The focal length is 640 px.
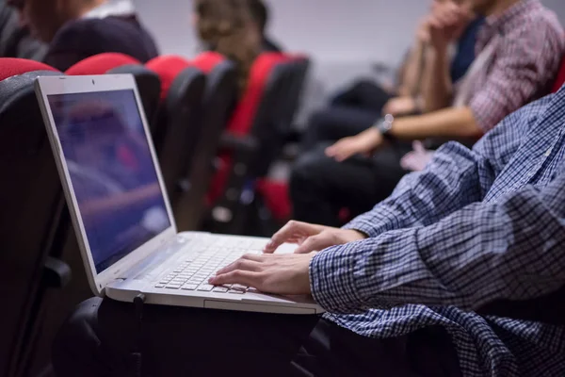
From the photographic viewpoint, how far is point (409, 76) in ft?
10.1

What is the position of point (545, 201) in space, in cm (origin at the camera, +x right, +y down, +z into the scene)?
(30, 1, 72)

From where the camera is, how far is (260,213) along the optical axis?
122 inches

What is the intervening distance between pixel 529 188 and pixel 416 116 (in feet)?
4.44

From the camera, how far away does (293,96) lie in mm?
3381

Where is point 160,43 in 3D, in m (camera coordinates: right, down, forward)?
(-0.90, -1.06, 4.66)

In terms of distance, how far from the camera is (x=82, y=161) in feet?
3.01

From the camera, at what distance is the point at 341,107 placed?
2828mm

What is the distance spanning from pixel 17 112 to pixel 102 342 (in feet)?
1.08

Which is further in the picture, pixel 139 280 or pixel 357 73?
pixel 357 73

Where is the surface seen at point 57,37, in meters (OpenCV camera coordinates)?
(-0.50, -0.33, 1.41)

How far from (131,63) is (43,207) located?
379mm

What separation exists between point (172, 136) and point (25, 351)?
60 centimetres

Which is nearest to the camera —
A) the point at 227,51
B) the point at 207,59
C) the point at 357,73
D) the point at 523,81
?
the point at 523,81

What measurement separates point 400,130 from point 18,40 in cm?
122

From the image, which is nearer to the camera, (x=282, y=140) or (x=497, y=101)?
(x=497, y=101)

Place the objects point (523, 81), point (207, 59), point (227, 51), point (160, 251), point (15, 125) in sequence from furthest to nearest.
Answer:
point (227, 51) > point (207, 59) > point (523, 81) > point (160, 251) > point (15, 125)

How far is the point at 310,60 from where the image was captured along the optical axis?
12.4ft

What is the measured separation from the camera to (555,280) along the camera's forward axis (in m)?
0.72

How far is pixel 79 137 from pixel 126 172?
0.15 metres

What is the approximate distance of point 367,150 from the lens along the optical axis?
6.30ft

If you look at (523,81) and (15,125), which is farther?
(523,81)

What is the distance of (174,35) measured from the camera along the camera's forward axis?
4.66m
